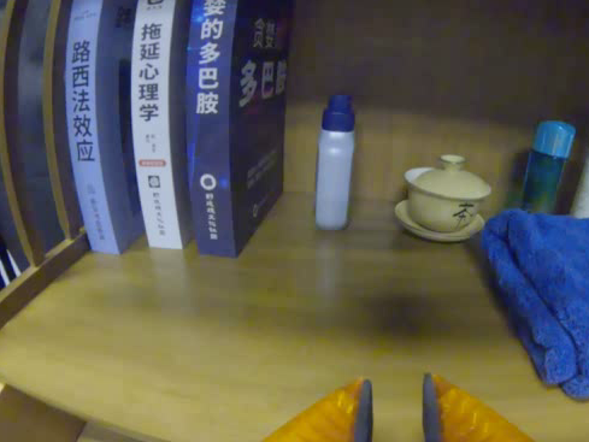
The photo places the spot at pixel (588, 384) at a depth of 0.148 metres.
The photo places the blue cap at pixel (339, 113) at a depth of 0.320 metres.
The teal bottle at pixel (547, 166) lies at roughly 0.306 metres from the camera.
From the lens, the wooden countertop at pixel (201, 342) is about 0.227 metres away.
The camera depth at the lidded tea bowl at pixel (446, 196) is 0.310 metres.
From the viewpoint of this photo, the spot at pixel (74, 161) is 0.285 metres away.
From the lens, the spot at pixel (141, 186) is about 0.308 metres away.
